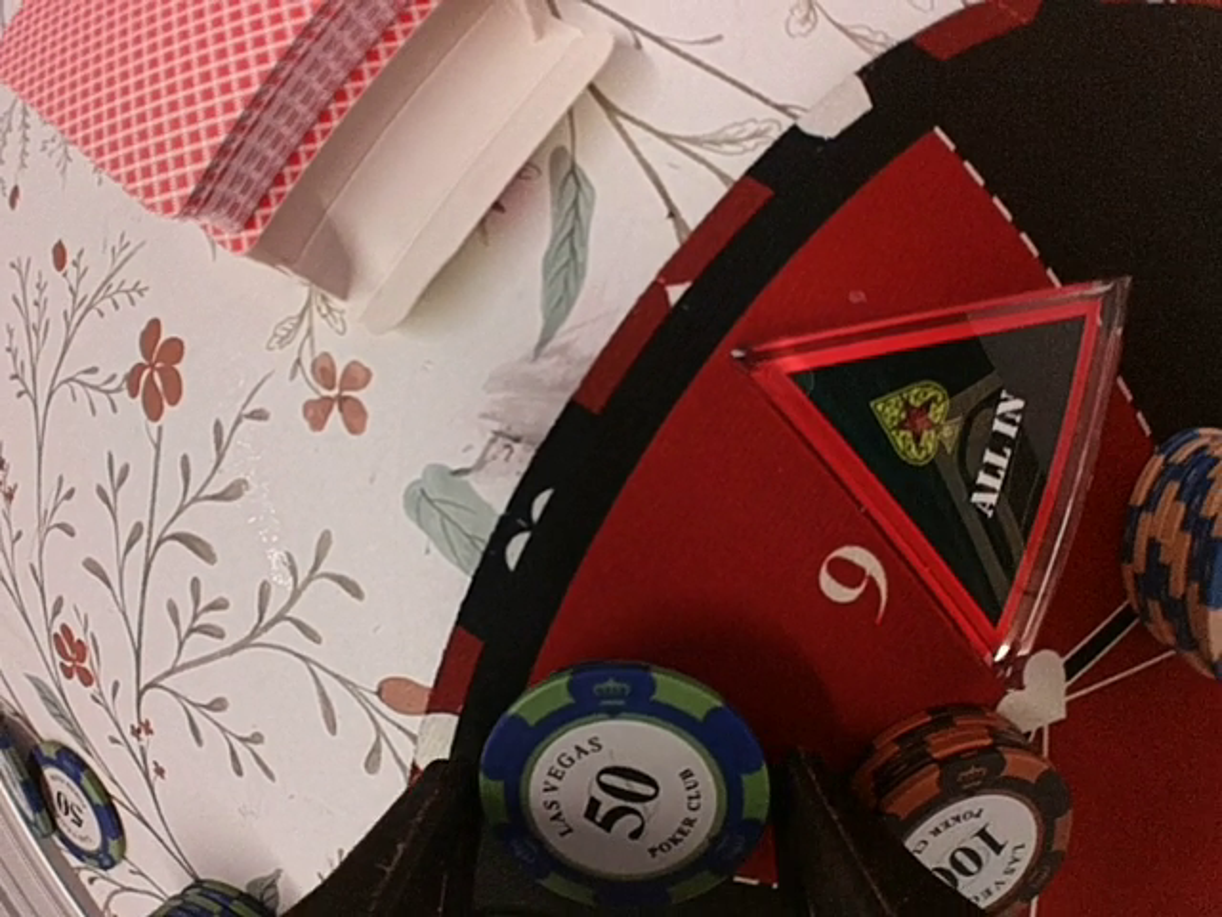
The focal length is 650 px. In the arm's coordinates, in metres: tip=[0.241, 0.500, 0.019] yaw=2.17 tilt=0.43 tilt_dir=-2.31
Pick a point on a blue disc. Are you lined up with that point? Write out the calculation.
Blue disc: at (621, 774)
Spot straight below the gripper: (623, 787)
Gap right in the picture ≈ 0.001 m
Gap up in the picture ≈ 0.010 m
Picture right, in the arm's axes = (cos(yaw), sin(yaw)) = (cos(2.17), sin(2.17)) = (-0.564, 0.826)
Picture up, in the arm's axes = (-sin(yaw), cos(yaw)) = (-0.826, -0.564)
Move = gap right · picture right + gap up · picture up = 0.001 · (-0.564, 0.826) + 0.010 · (-0.826, -0.564) = (-0.009, -0.005) m
Goal = tip + move = (0.241, 0.500) + (-0.009, -0.005) = (0.232, 0.495) m
Length of the move = √((-0.009)² + (-0.005)²) = 0.010 m
Lined up (within 0.02 m)? 0.010 < 0.02, so yes
